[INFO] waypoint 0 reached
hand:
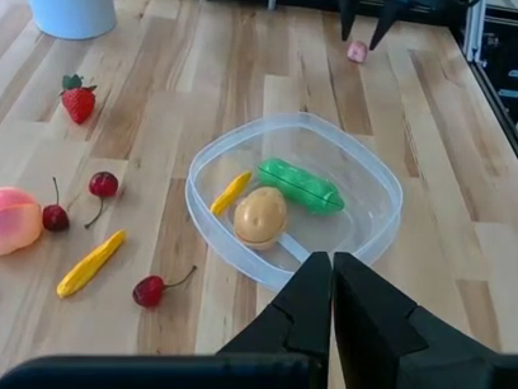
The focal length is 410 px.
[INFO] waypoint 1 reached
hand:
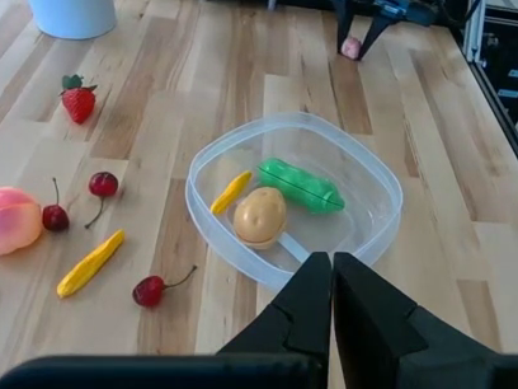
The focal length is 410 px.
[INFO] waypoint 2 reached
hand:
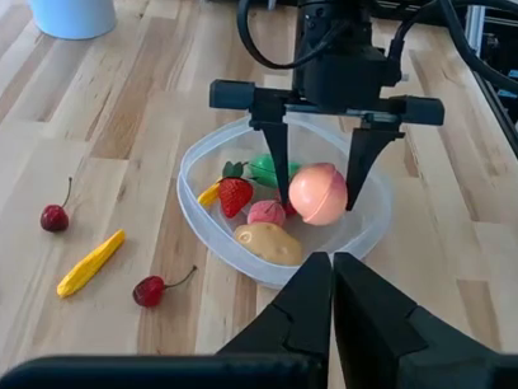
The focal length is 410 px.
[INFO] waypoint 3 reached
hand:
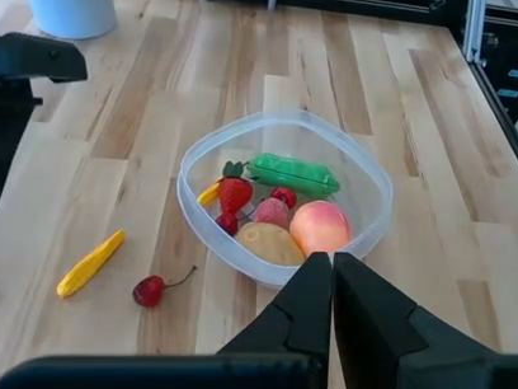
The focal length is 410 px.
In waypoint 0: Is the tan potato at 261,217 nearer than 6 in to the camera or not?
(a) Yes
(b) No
b
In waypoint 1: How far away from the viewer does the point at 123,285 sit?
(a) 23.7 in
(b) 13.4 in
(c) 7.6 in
b
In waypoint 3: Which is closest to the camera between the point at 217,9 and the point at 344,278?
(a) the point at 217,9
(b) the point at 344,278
b
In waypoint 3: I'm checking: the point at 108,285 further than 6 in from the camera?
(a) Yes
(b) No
a
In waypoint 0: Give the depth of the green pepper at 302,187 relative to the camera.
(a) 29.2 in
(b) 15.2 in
b
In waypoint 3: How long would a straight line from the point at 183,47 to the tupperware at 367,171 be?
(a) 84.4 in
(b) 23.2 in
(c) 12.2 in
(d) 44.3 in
c
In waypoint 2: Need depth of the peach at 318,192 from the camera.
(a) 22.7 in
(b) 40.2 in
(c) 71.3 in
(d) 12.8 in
d
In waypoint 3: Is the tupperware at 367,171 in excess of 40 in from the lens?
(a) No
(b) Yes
a
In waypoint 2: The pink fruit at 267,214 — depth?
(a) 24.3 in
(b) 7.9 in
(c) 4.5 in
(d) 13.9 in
d
